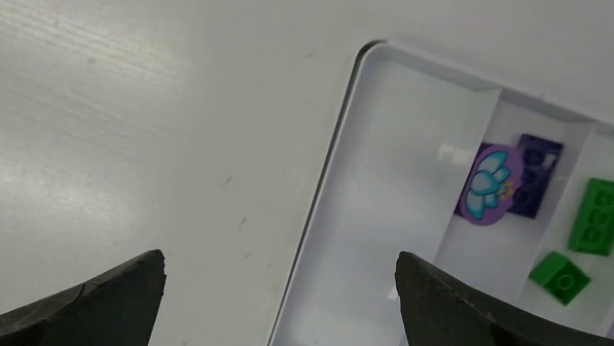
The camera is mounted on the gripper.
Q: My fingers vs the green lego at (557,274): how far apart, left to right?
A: 22.7 cm right
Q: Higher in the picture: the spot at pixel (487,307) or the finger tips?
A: the finger tips
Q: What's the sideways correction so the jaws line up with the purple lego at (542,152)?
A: 20.0 cm right
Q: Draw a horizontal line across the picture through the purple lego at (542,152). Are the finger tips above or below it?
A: below
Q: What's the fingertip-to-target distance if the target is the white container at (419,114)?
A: 21.8 cm
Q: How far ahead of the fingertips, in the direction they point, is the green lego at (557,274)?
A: 9.4 cm
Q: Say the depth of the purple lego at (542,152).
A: 31.5 cm
